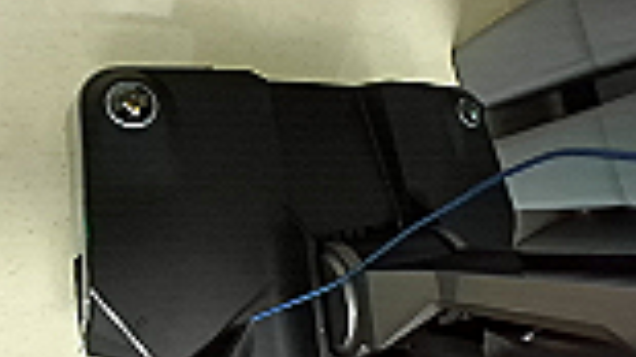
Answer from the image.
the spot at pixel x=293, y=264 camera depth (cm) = 43
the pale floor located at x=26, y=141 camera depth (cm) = 62
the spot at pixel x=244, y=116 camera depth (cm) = 47
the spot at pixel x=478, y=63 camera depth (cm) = 106
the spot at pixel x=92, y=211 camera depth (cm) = 39
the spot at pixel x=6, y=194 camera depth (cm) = 59
